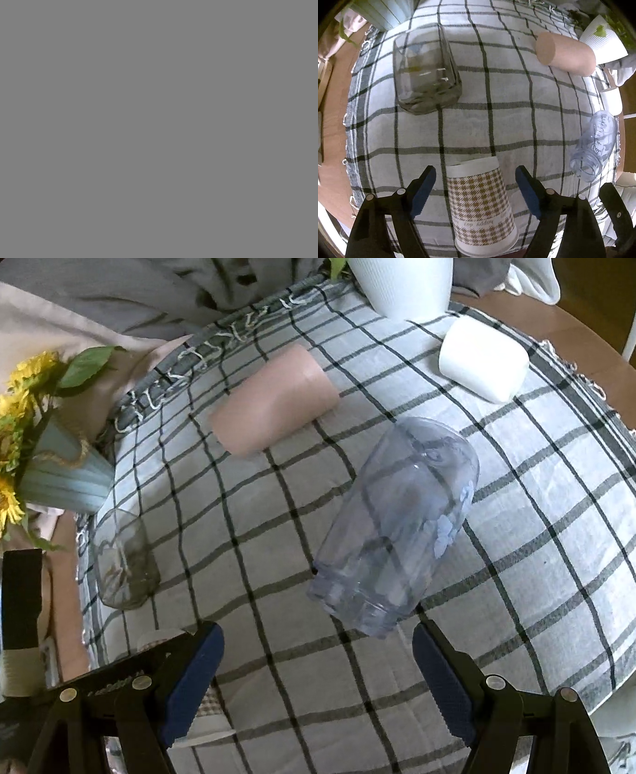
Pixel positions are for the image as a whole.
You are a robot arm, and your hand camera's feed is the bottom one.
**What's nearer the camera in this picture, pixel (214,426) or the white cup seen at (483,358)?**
The white cup seen at (483,358).

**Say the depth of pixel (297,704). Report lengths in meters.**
0.172 m.

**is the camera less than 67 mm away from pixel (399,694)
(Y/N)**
N.

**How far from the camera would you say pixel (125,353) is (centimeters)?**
30.8 cm.

